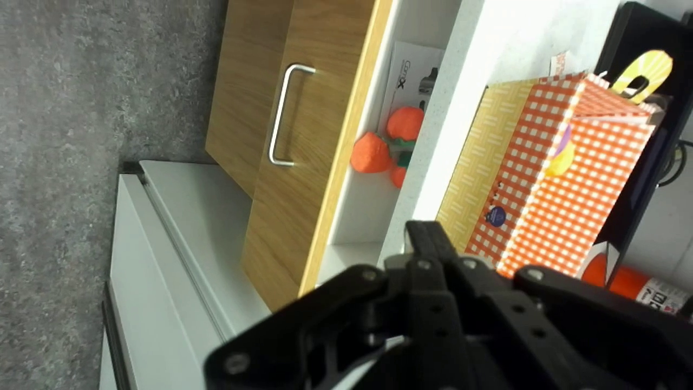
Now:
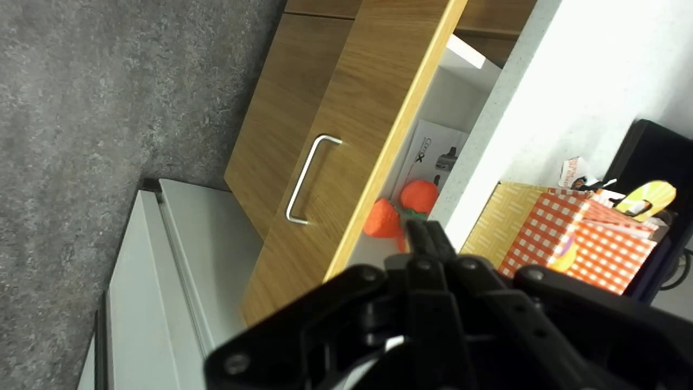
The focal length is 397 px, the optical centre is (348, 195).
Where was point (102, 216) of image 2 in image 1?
[88, 208]
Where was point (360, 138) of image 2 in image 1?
[333, 61]
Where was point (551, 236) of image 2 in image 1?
[548, 127]
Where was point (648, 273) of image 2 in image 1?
[648, 162]
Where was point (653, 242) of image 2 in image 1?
[651, 127]
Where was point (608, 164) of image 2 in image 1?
[596, 58]
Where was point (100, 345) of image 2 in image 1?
[112, 334]
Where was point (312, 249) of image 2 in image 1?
[303, 189]
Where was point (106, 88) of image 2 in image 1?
[63, 72]
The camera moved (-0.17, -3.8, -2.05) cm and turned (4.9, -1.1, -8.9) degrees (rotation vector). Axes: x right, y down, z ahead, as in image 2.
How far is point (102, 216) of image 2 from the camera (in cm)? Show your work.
In image 1: (88, 208)
Lens distortion: small
Corrected for the turn = (88, 208) rotated by (-4.9, 1.1, 8.9) degrees = (97, 202)
Shift in y = 202 - 216 = -14 px
Pixels from centre = 202 - 195 = 7 px
Depth = (focal length × move down - pixels from centre × move ahead) / shift = (397 × (-3.8) - 7 × (-2.05)) / (-14) = (-1508.6 - (-14.35)) / (-14) = -1494.25 / (-14) = 106.7 cm
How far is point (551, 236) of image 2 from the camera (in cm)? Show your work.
In image 1: (548, 127)
Lens distortion: small
Corrected for the turn = (548, 127) rotated by (-4.9, 1.1, 8.9) degrees = (562, 193)
Shift in y = 193 - 236 = -43 px
Pixels from centre = 193 - 195 = -2 px
Depth = (focal length × move down - pixels from centre × move ahead) / shift = (397 × (-3.8) - (-2) × (-2.05)) / (-43) = (-1508.6 - 4.1) / (-43) = -1512.7 / (-43) = 35.2 cm
